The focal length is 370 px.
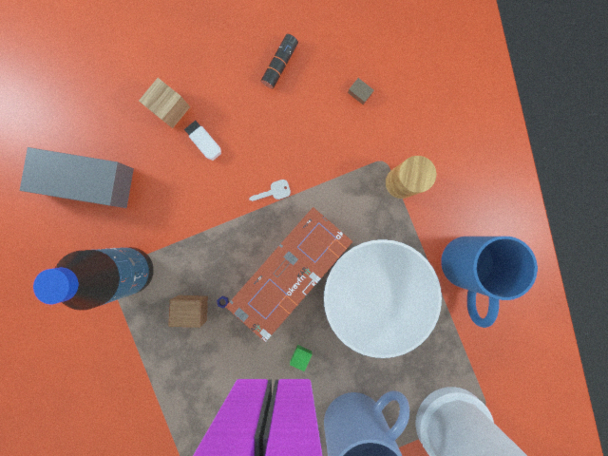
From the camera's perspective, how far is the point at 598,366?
1.129 metres

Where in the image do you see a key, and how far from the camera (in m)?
[275, 191], 0.457 m

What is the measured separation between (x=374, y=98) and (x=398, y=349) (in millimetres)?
306

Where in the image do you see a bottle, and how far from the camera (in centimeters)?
[94, 277], 34.0 centimeters

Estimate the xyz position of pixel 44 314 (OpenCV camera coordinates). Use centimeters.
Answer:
(-32.1, 10.7, 45.3)

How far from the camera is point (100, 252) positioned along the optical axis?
366 mm

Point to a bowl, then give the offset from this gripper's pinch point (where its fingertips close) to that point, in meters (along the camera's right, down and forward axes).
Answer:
[382, 298], offset (0.106, 0.037, 0.343)

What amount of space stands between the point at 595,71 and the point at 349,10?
1.114 meters

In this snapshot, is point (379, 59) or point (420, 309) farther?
point (379, 59)

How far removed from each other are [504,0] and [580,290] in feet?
3.063

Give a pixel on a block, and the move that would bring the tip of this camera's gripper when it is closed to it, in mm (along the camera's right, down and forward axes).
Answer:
(188, 311), offset (-123, 45, 309)

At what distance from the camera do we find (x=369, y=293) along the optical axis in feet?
1.491

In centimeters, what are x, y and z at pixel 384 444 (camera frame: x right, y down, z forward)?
(7.7, 20.6, 35.0)

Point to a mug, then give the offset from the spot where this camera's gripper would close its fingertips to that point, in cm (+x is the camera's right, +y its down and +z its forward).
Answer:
(364, 425), offset (7.1, 15.2, 26.5)

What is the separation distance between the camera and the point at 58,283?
1.018 feet

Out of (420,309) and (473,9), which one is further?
(473,9)

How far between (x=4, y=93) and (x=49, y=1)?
12.9 cm

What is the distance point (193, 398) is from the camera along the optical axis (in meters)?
0.453

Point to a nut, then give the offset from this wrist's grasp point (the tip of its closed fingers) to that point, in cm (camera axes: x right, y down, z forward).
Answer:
[219,304], offset (-9.4, 4.3, 33.9)

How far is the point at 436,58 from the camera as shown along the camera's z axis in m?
0.467

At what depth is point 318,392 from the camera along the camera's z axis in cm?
45.5

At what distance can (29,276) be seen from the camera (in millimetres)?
454
